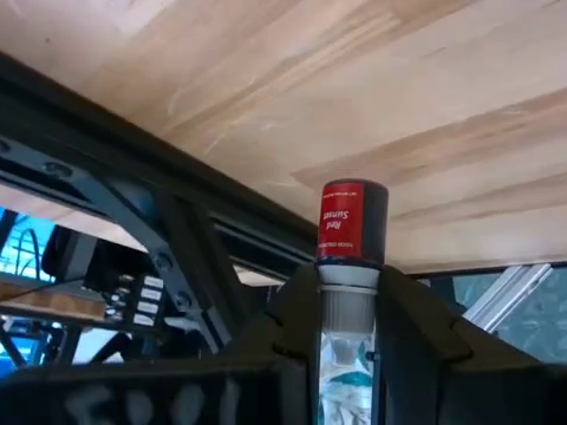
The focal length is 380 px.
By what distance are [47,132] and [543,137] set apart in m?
0.177

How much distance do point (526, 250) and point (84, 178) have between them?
253mm

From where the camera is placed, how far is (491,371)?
4.3 cm

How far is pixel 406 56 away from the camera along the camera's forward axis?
0.356 ft

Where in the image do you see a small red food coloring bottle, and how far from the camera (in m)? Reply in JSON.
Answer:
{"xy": [352, 222], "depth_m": 0.095}

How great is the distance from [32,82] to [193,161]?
0.065 metres

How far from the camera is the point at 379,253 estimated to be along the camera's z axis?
9.6 centimetres

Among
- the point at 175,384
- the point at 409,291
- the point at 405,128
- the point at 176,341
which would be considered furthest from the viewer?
the point at 176,341

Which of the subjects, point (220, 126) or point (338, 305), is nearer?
point (338, 305)

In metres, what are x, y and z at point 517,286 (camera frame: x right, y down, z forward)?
(0.172, 0.054, 0.264)

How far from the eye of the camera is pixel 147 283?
4.356ft

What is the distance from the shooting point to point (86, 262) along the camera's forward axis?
1154mm

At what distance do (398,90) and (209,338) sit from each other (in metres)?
0.142

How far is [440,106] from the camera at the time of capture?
0.412 feet

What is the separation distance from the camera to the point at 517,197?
175mm

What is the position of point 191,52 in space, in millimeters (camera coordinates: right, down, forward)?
(-28, -49, 121)

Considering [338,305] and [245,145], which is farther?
[245,145]

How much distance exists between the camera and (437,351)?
0.194 ft
